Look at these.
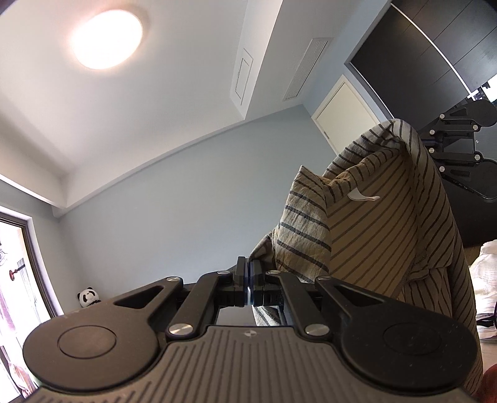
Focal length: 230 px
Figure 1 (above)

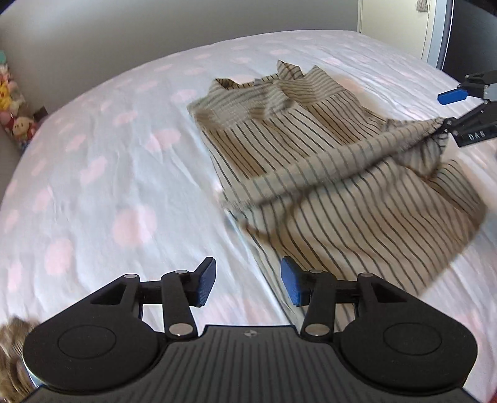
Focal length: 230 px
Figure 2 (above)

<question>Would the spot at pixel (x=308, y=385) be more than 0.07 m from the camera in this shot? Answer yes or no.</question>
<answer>no</answer>
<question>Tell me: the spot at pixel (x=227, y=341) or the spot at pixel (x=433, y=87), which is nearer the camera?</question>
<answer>That would be the spot at pixel (x=227, y=341).</answer>
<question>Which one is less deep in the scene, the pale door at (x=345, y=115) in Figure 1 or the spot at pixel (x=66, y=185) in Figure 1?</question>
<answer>It's the spot at pixel (x=66, y=185) in Figure 1.</answer>
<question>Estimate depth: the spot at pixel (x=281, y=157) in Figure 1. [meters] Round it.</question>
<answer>Roughly 2.5 m.</answer>
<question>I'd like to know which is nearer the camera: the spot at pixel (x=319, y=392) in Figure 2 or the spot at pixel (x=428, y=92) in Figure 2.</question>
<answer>The spot at pixel (x=319, y=392) in Figure 2 sits closer.</answer>
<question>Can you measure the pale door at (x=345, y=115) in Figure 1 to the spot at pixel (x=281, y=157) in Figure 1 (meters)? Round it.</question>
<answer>That's roughly 0.9 m.</answer>
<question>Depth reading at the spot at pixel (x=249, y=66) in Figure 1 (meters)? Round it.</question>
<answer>Maybe 2.0 m.</answer>
